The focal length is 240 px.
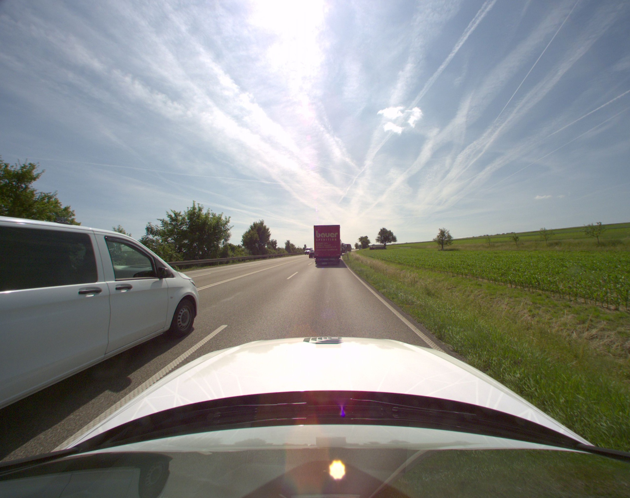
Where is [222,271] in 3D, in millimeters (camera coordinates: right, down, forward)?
(-7443, 1860, 18163)

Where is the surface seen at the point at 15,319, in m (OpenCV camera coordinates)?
(-2.52, 0.59, 1.96)

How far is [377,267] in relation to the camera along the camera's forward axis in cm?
1914

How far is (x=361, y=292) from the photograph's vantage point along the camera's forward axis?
8.33 m

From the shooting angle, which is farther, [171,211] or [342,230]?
[171,211]

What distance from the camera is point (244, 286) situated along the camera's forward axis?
10.2 metres

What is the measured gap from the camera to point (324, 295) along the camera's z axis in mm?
7812

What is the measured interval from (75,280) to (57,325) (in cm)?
48

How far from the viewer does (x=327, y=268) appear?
19.2m

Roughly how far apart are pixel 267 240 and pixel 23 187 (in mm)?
40161

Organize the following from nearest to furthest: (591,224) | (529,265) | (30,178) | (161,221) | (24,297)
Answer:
(24,297), (30,178), (529,265), (161,221), (591,224)

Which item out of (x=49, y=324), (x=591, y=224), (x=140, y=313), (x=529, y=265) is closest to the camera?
(x=49, y=324)

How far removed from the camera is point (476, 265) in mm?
19748

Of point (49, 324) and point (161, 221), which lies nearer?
point (49, 324)

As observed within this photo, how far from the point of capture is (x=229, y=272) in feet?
57.9

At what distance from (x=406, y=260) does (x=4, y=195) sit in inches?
1441

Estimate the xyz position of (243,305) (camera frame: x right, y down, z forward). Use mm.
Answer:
(-2100, 1595, 6557)

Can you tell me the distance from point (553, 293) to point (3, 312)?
1519 centimetres

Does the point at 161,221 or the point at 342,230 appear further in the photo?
the point at 161,221

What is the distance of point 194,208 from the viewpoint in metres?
28.0

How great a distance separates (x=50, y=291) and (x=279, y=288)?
7.38 m

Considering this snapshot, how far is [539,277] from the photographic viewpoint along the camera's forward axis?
1319 cm

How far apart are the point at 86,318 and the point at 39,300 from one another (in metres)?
0.48
